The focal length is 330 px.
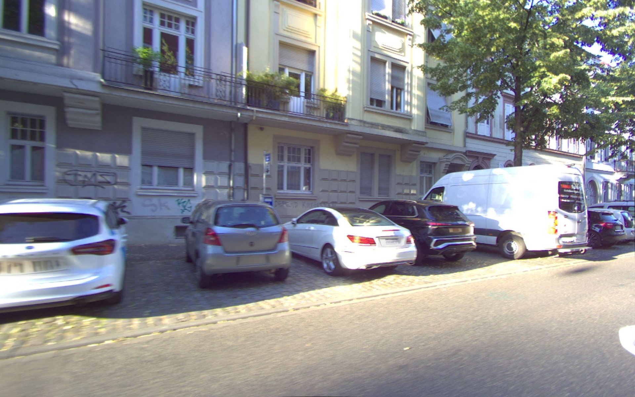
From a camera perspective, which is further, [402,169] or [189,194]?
[402,169]

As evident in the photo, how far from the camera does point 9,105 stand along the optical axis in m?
8.68

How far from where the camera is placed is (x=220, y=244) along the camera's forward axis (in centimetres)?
552

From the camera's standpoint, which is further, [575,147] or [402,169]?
[575,147]

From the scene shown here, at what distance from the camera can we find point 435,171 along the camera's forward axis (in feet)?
55.9

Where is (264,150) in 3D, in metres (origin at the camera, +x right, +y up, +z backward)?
(-2.09, 1.84, -12.28)

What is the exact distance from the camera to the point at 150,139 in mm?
10542

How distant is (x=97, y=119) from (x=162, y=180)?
2471 mm

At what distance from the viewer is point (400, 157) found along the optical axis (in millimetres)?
15633

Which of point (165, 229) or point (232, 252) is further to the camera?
point (165, 229)

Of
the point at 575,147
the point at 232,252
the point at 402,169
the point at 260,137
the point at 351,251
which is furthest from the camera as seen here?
the point at 575,147

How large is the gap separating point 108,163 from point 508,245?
12043 mm

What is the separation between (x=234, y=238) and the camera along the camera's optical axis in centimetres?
557

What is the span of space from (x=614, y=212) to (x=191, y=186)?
56.6 ft

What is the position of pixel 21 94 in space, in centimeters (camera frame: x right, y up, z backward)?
(-807, 277, -881)

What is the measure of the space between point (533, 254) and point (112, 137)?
13226 mm

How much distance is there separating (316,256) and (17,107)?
352 inches

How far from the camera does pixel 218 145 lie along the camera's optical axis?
1142 cm

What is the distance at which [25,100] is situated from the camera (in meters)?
8.83

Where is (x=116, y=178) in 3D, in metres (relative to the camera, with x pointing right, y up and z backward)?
(-6.15, 0.64, -9.87)

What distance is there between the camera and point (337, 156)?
13.9 meters

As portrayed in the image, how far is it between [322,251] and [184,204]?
6.00 metres

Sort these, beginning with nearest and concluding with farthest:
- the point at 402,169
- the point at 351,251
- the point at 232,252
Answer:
the point at 232,252 → the point at 351,251 → the point at 402,169
